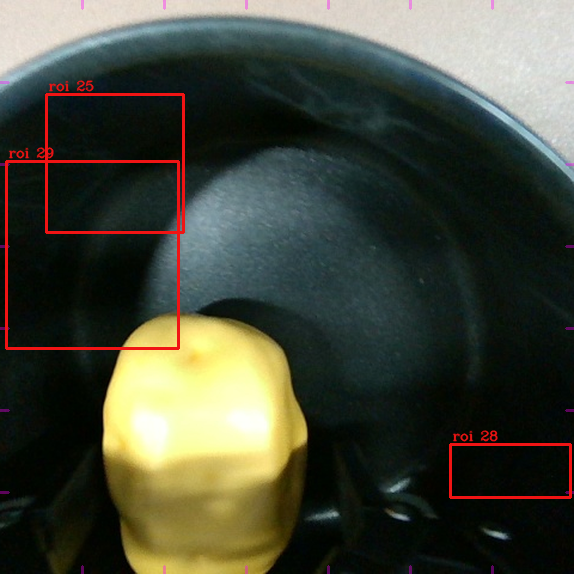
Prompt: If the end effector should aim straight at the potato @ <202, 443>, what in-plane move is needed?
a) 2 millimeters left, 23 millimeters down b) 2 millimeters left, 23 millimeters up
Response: b

